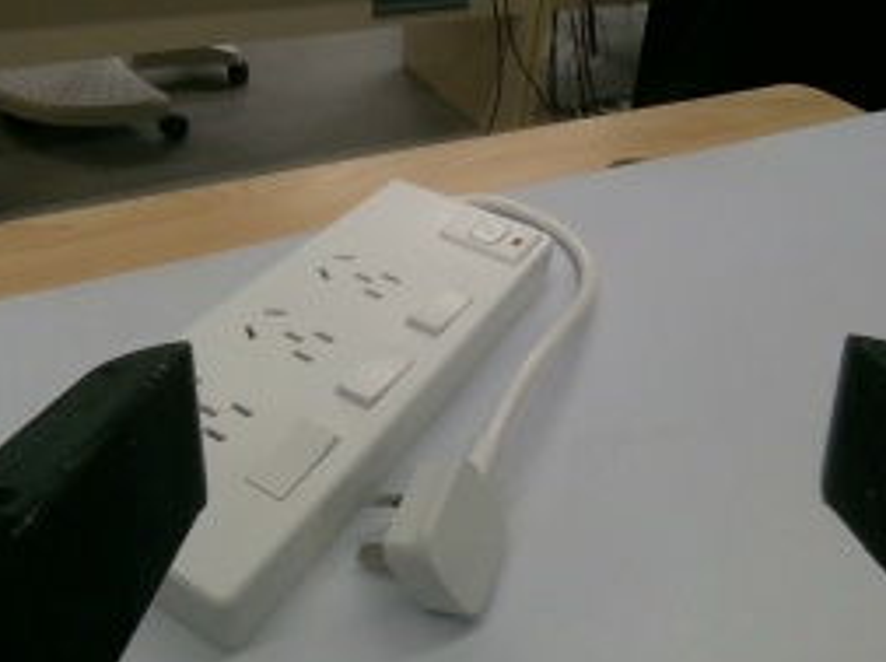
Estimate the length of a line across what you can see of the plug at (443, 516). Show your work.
Actual span ≈ 4.0 cm
Opposite edges: (417, 602), (459, 465)
Span in the image = √((459 − 417)² + (602 − 465)²) = 143 px
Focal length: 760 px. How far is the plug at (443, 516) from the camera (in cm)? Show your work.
Distance = focal length × actual span / span in the image = 760 × 4.0 / 143 = 21.3 cm
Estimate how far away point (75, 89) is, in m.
1.654
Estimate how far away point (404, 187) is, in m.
0.359
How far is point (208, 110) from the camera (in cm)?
186.9
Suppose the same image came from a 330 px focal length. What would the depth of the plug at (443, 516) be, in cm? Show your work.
Distance = focal length × actual span / span in the image = 330 × 4.0 / 143 = 9.2 cm
